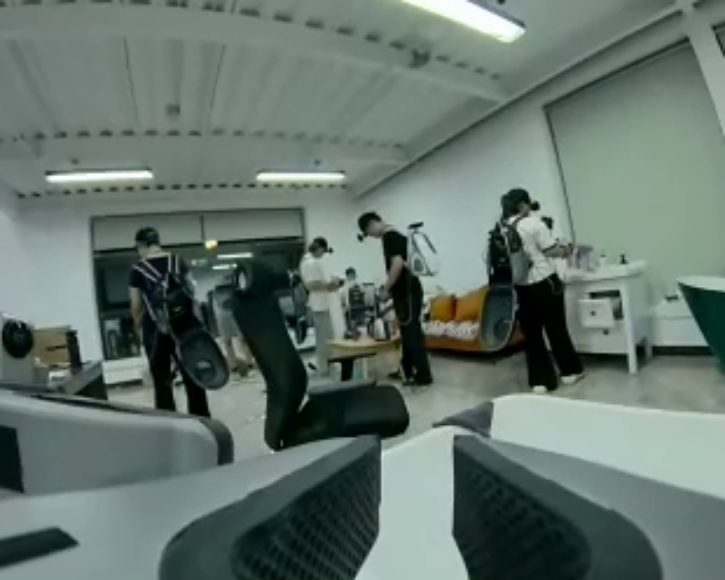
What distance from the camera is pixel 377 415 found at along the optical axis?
53.19 inches

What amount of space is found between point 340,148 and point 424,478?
4350mm

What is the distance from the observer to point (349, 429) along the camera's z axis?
1.28 m

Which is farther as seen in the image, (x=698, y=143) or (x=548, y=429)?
(x=698, y=143)

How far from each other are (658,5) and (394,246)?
3.02 metres

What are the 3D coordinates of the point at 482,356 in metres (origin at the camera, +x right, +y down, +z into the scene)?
(1.301, 0.744, 3.680)

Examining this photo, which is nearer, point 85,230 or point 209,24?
point 209,24

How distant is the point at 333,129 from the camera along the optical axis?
4.08 metres

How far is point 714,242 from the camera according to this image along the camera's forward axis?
1.97 meters

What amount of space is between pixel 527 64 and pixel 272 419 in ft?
12.06

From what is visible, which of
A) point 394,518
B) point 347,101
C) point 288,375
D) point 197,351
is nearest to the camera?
point 394,518

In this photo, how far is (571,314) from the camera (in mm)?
2589

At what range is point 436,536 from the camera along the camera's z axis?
2.264 feet

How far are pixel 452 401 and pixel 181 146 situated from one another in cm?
382.2

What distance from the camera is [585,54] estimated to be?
2334 millimetres

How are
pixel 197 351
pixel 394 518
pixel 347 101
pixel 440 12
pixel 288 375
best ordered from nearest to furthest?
pixel 394 518 < pixel 288 375 < pixel 440 12 < pixel 197 351 < pixel 347 101

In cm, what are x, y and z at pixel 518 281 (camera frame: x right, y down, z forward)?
(105.7, -4.8, 225.2)

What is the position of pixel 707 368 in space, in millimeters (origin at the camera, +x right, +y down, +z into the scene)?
(2436, 620, 1813)

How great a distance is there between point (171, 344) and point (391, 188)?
4.11 m

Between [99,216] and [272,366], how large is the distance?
490.5cm

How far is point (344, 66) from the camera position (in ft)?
9.23

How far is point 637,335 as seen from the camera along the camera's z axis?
225.1 cm

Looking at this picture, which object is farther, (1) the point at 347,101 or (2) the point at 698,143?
(1) the point at 347,101
